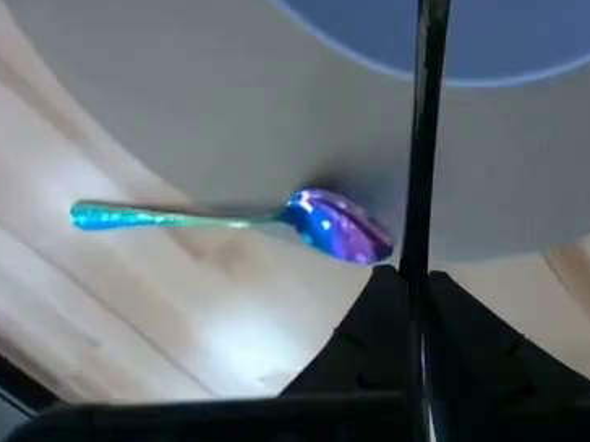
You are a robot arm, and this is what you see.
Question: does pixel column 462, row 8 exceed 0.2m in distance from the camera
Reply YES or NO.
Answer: NO

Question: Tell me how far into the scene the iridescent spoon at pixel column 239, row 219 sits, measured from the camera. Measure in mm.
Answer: 305mm

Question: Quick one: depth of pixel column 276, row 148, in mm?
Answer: 271mm

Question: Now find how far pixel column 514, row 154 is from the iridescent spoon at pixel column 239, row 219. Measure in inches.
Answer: 6.1in

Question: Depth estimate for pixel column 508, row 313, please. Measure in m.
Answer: 0.286m

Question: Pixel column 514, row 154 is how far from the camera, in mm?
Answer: 232mm

